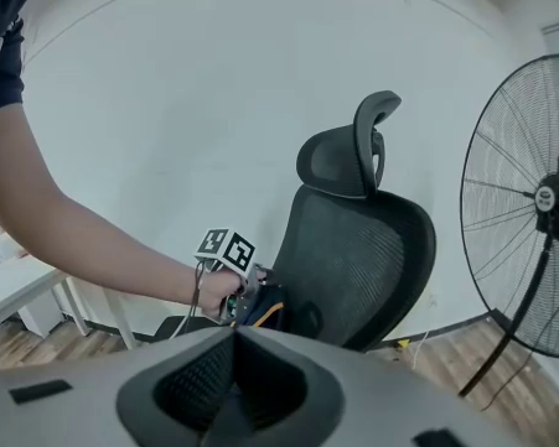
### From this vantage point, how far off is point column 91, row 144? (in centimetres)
61

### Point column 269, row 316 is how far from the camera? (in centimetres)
40

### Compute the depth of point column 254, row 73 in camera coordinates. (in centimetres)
64

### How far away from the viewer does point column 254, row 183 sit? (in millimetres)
737

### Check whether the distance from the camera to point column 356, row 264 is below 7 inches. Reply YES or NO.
NO

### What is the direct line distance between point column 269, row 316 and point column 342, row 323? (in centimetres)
21

